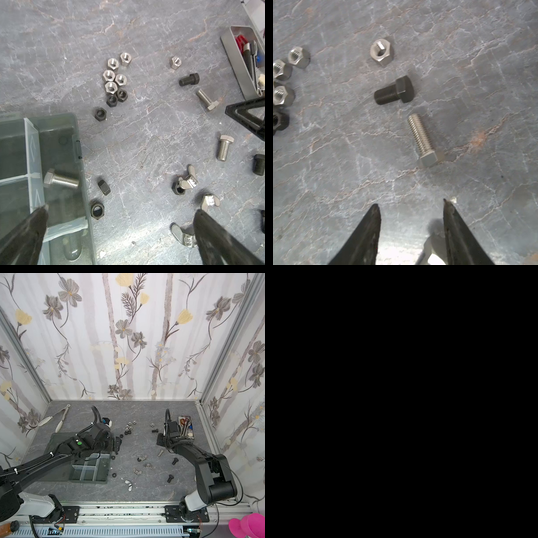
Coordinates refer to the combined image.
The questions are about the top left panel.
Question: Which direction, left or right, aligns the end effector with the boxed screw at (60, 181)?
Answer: Left.

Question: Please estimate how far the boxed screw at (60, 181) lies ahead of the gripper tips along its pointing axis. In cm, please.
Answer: Around 10.8 centimetres to go.

